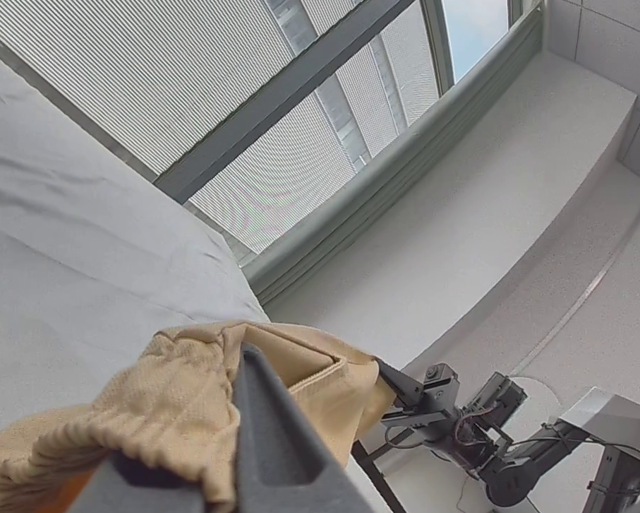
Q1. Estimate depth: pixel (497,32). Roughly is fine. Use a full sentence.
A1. Pixel (497,32) has a depth from the camera of 225 centimeters.

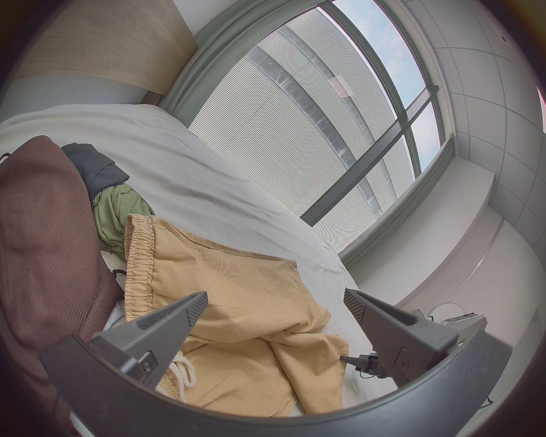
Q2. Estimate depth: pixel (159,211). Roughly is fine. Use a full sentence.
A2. Pixel (159,211) has a depth from the camera of 25 centimeters.

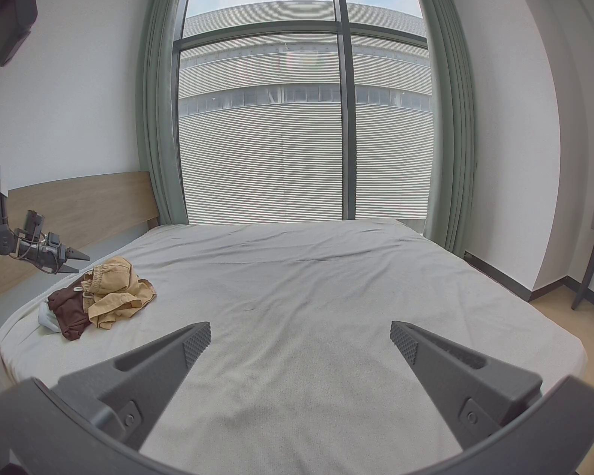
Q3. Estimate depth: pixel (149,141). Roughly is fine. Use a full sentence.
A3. Pixel (149,141) has a depth from the camera of 123 centimeters.

